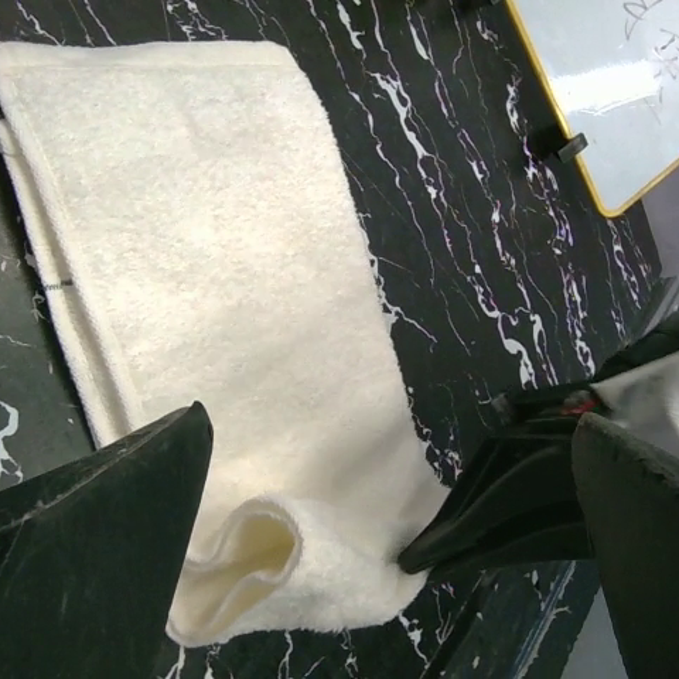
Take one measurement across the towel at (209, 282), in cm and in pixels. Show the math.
True size: about 26.2 cm
Edges: (132, 47), (325, 630)
Apparent size = sqrt((325 - 132)^2 + (630 - 47)^2) = 614 px
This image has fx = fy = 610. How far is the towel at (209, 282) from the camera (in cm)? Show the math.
Depth = focal length * true size / apparent size = 610 * 26.2 / 614 = 26.0 cm
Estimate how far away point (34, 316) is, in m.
0.232
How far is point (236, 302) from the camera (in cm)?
28.4
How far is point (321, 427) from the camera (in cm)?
31.4
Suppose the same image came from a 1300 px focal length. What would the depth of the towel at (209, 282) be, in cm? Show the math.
Depth = focal length * true size / apparent size = 1300 * 26.2 / 614 = 55.5 cm
